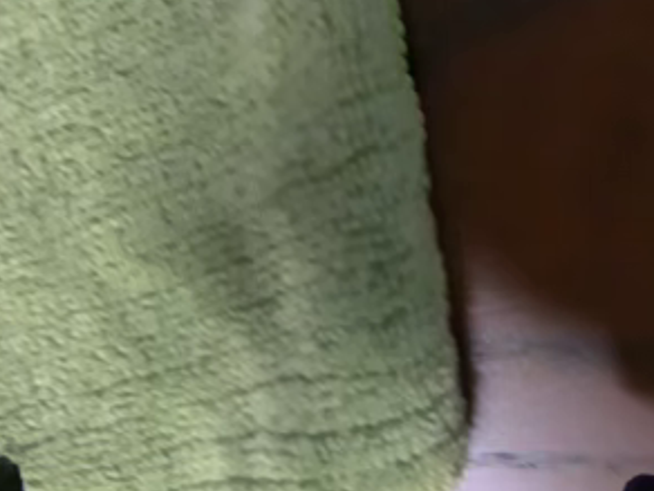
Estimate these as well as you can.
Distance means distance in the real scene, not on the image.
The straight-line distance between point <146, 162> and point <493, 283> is 6.2cm.
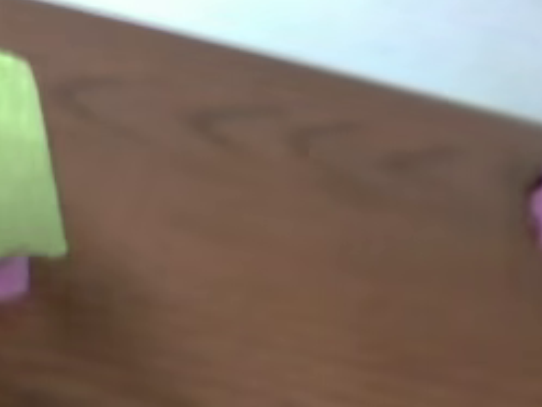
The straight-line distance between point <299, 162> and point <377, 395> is 20.7cm.
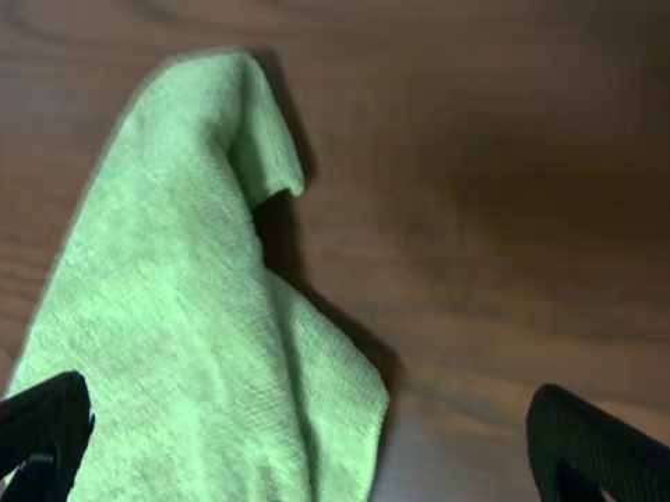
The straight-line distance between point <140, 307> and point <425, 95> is 17.9cm.
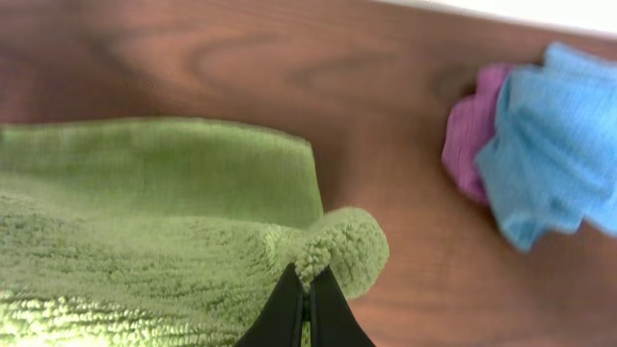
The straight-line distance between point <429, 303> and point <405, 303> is 2.1cm.
